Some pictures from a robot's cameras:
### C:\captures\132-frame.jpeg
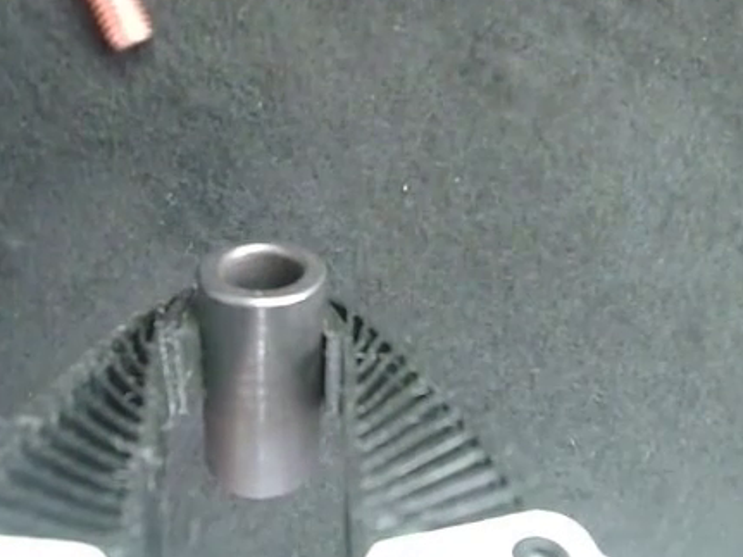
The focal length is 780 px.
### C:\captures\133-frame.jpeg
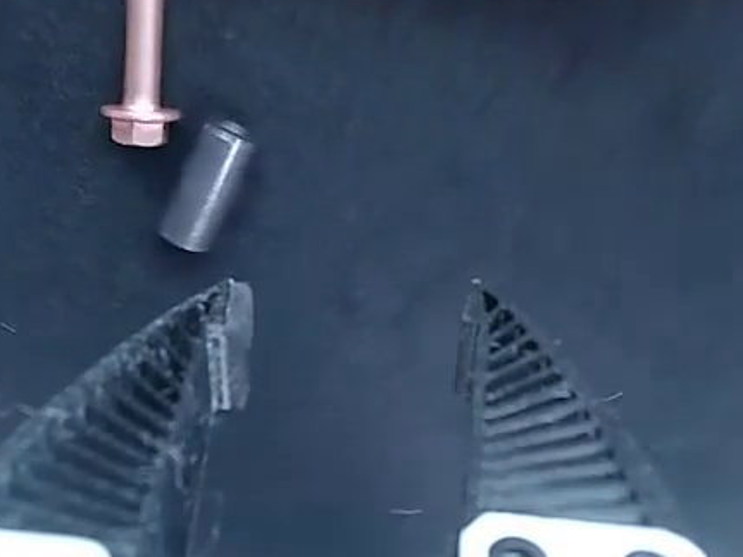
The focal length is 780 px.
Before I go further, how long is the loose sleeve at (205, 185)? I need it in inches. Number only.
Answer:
1.5
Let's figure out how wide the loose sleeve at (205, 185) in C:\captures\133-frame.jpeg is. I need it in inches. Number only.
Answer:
0.7
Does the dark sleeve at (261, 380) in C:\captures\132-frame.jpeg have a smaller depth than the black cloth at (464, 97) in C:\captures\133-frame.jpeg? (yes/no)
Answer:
yes
